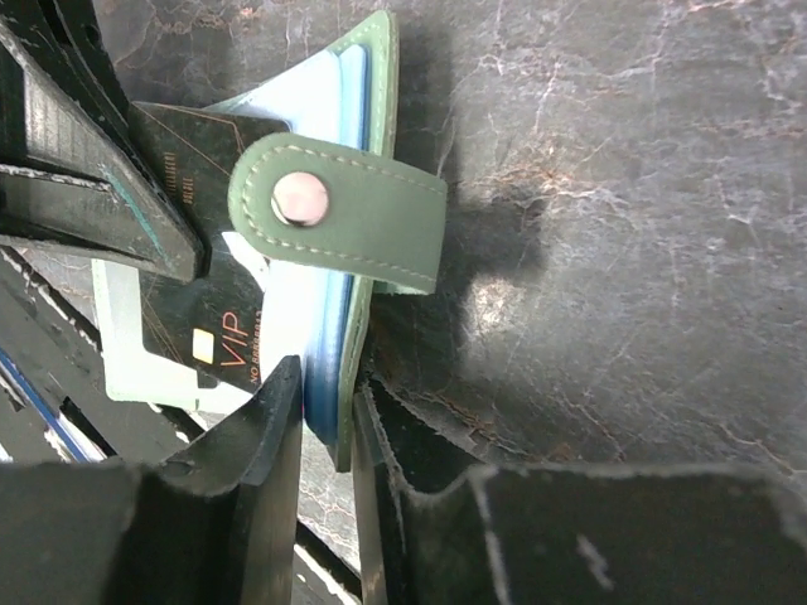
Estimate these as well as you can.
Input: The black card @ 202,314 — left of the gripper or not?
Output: Yes
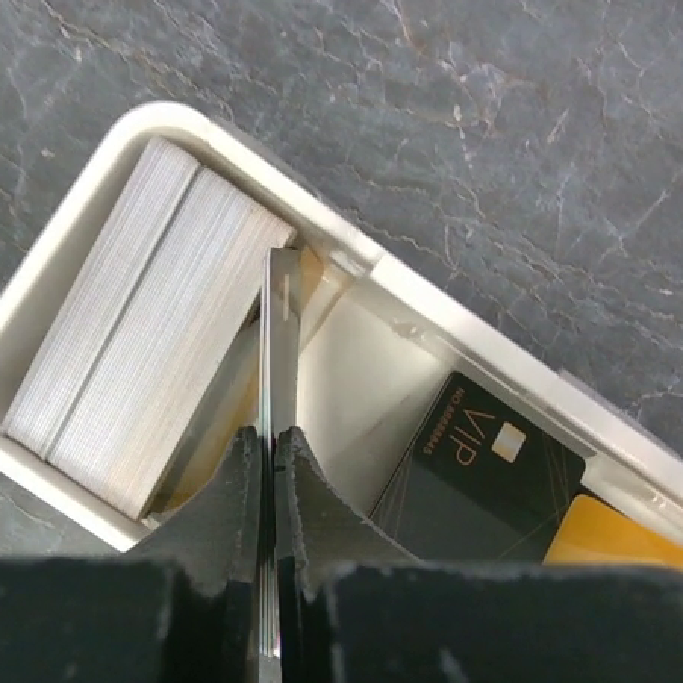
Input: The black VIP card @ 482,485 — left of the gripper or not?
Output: No
